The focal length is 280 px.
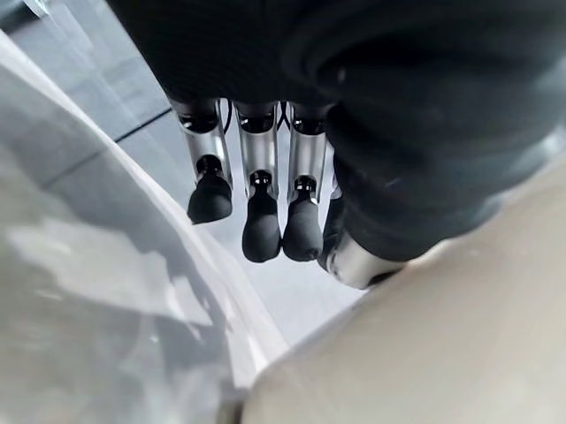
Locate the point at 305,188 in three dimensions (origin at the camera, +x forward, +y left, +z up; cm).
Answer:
(14.0, -0.8, 2.0)

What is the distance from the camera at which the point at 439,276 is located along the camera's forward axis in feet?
0.223

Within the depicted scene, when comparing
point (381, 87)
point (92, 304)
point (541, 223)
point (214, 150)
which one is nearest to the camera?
point (381, 87)

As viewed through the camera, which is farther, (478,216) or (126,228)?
(126,228)

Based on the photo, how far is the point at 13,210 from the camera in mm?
102

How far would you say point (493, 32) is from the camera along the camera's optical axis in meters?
0.035

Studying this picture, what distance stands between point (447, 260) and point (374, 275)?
22 millimetres

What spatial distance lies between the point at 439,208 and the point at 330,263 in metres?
0.070

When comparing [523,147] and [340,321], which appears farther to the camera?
[340,321]

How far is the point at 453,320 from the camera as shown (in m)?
0.061

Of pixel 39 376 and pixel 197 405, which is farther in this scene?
pixel 197 405

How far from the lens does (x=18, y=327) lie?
0.262ft

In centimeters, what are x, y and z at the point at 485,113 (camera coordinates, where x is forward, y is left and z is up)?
(4.2, -2.9, 1.7)

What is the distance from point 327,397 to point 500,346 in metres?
0.039

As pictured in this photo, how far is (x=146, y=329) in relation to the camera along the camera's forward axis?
101mm

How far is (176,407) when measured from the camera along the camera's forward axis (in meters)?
0.090

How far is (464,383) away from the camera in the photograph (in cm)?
5.6

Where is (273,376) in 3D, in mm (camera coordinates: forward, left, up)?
(80, 5, -43)

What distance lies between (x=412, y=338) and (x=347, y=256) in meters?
0.032

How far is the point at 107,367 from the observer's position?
0.301 ft

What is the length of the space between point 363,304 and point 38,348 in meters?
0.094

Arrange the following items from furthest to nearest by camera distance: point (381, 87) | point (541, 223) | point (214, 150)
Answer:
1. point (214, 150)
2. point (541, 223)
3. point (381, 87)

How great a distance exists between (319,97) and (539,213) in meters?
0.058
